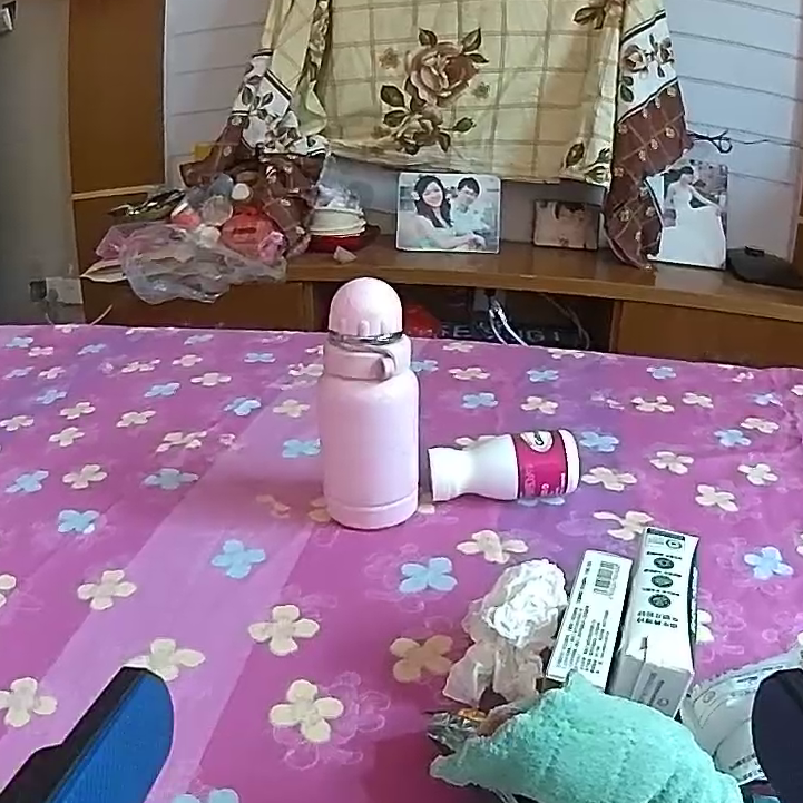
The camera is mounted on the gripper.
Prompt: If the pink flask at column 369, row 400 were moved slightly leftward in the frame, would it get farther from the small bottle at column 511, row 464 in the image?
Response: Yes

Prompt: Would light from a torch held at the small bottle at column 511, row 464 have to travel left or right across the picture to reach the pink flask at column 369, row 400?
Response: Left

